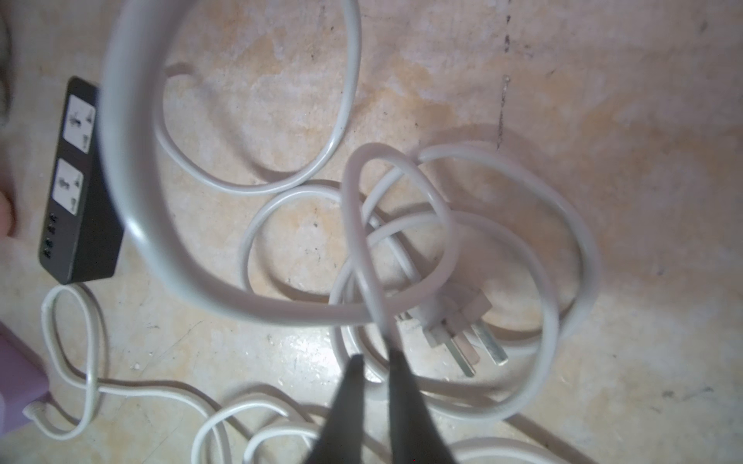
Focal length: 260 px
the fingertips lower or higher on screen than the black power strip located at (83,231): Lower.
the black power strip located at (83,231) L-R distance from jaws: Left 24.4 cm.
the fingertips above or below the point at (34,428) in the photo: Above.
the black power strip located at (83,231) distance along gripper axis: 12.8 cm.
